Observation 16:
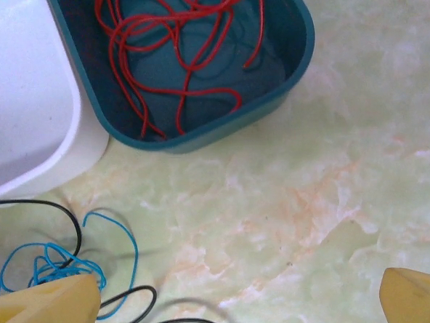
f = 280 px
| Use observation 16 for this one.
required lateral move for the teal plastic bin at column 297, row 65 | Right |
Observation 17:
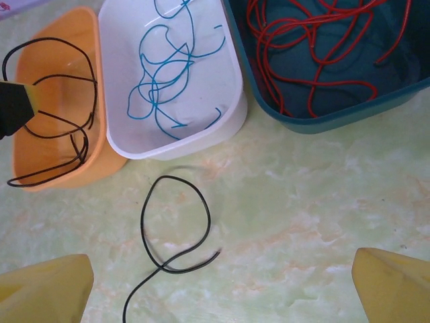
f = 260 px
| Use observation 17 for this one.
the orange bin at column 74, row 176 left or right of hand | Left |
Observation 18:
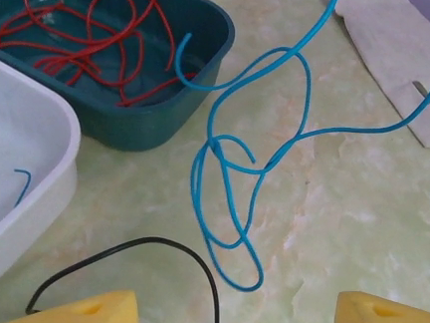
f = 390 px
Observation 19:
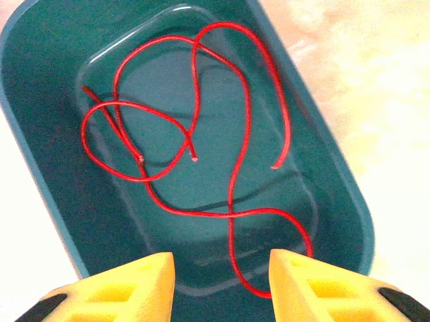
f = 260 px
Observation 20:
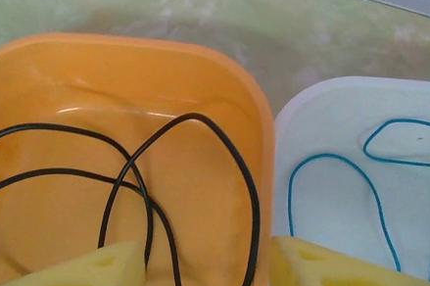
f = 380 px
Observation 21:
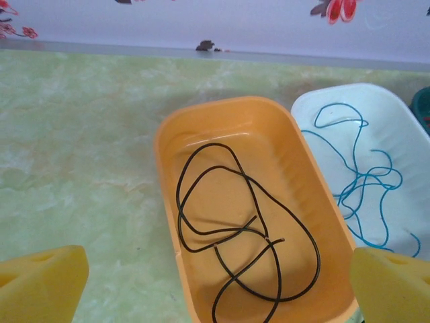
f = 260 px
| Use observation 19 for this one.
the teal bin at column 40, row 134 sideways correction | Left 11.9 centimeters |
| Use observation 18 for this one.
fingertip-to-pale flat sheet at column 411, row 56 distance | 44.9 centimeters |
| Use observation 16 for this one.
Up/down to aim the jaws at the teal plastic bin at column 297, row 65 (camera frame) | Up |
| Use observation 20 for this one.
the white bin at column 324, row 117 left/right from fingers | Right 6.6 centimeters |
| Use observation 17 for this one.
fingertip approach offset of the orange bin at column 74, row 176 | 19.5 centimeters |
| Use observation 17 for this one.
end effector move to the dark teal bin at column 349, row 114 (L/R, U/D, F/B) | Right 10.3 centimeters, then up 2.0 centimeters, then forward 13.3 centimeters |
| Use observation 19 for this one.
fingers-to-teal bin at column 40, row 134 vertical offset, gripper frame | Up 1.6 centimeters |
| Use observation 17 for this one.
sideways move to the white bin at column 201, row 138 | Left 1.6 centimeters |
